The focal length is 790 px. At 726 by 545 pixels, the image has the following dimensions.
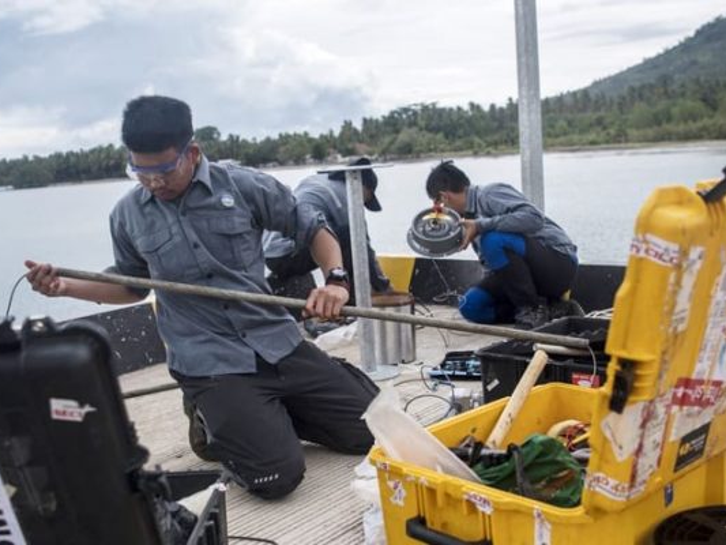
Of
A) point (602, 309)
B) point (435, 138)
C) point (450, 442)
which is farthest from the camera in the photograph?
point (435, 138)

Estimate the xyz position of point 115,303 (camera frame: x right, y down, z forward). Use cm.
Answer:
(-107, 13, 342)

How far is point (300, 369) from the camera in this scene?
134 inches

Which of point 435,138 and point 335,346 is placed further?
point 435,138

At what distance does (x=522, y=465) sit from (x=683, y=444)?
1.60 ft

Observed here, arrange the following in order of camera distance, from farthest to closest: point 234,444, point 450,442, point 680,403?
point 234,444, point 450,442, point 680,403

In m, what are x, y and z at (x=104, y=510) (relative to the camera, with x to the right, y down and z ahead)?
(-0.45, 0.41, 1.37)

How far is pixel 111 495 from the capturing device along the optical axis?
4.45 ft

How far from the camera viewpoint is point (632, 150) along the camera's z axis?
9.10m

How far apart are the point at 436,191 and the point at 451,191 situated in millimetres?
107

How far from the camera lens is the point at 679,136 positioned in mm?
9871

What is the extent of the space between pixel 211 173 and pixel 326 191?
7.13 ft

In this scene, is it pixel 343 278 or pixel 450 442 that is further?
pixel 343 278

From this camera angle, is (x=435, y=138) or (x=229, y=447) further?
(x=435, y=138)

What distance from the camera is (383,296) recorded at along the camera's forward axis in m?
5.09

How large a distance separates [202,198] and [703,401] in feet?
7.11

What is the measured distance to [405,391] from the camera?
4.42 meters

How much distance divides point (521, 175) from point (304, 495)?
3.26m

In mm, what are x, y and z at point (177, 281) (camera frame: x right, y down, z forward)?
(-777, 37, 3329)

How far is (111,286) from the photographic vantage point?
3325 mm

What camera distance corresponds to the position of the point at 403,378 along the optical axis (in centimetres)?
467

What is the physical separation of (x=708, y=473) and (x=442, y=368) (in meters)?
2.43

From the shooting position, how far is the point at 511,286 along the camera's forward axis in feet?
17.8
